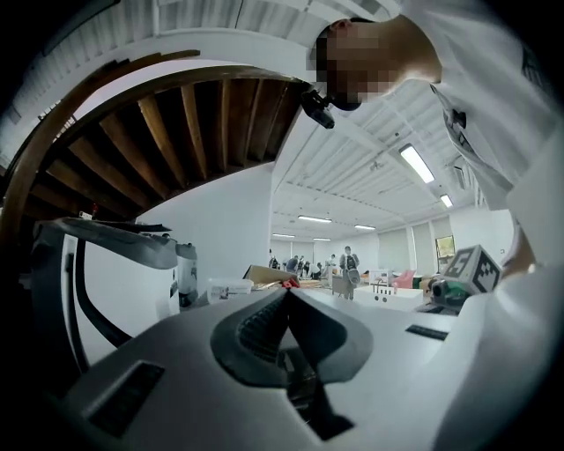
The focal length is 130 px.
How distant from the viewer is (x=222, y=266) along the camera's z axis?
1420 mm

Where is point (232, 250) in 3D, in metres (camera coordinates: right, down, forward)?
(-0.633, 0.320, 1.511)

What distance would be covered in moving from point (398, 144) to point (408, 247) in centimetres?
437.0

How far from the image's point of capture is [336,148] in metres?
1.734

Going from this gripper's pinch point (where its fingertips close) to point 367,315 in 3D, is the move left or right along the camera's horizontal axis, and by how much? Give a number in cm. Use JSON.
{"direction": "right", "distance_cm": 3.8}

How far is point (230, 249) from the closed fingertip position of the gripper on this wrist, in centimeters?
156.5

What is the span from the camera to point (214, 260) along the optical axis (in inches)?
55.04

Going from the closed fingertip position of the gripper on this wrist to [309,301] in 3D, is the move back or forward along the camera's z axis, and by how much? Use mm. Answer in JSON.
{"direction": "back", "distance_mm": 23}

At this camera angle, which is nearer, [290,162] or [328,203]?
[290,162]

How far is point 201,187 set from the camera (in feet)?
4.871

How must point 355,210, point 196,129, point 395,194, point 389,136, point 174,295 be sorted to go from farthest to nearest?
point 355,210 → point 395,194 → point 389,136 → point 196,129 → point 174,295

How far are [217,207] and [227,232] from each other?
347 mm

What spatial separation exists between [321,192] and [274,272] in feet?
7.623

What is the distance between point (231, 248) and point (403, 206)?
473.1 centimetres

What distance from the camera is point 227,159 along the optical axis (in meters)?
1.534

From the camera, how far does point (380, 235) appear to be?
4815 millimetres

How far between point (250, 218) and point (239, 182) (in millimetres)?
518

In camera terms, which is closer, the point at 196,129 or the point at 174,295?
the point at 174,295

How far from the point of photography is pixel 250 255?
159.6cm

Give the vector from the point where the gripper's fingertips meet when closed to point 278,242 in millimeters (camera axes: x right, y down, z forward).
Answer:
(-274, 653, 4845)

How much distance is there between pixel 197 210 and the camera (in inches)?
56.20

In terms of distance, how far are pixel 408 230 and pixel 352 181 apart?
368.7 cm

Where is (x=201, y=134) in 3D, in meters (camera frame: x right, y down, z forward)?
(-0.773, -0.830, 0.971)

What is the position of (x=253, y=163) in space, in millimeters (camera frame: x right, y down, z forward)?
(-452, -865, 1769)

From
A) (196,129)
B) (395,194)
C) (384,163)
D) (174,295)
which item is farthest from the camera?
(395,194)

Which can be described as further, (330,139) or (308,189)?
(308,189)

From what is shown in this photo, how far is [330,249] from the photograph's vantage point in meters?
5.688
